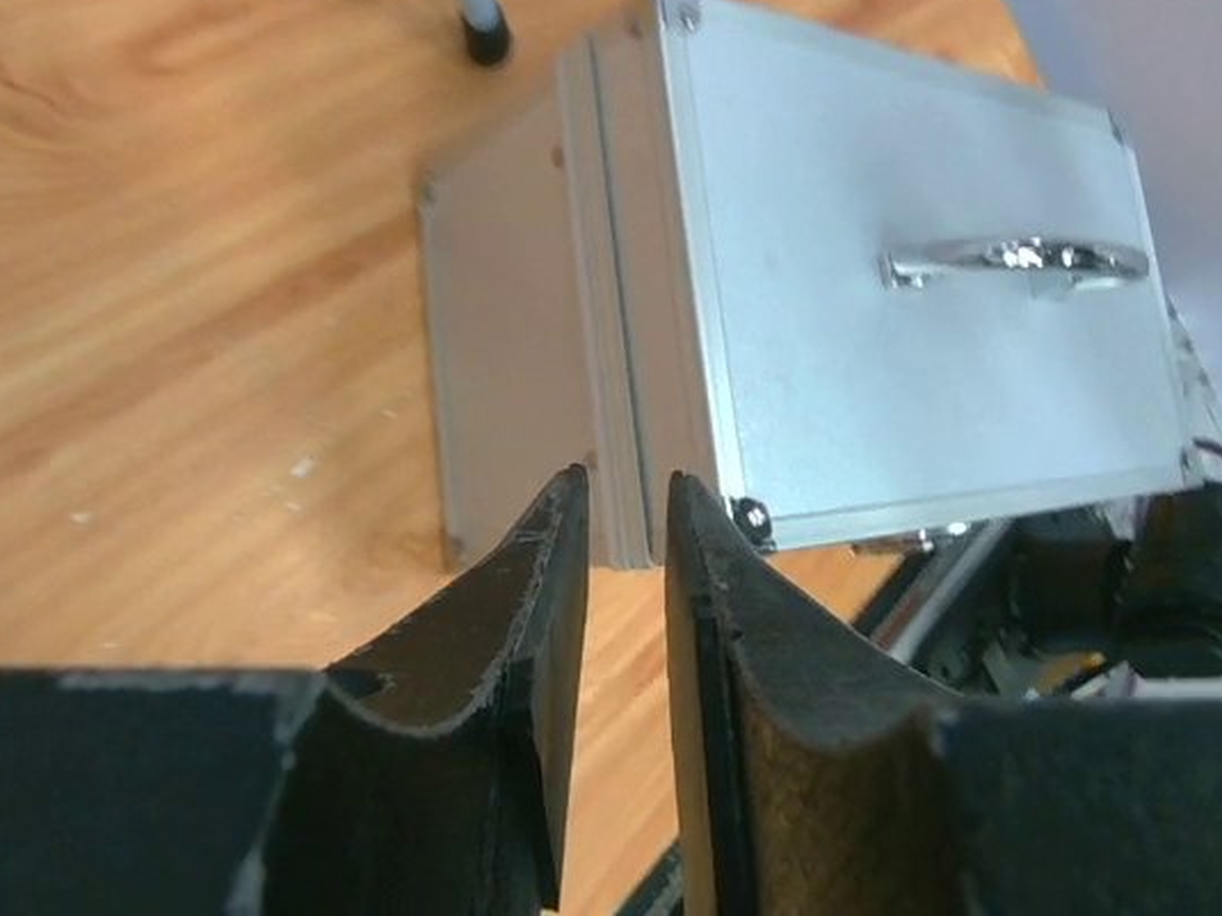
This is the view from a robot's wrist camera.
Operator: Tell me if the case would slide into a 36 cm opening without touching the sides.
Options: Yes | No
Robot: Yes
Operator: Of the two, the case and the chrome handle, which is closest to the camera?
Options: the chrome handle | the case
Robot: the case
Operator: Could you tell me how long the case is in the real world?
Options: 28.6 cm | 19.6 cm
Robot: 28.6 cm
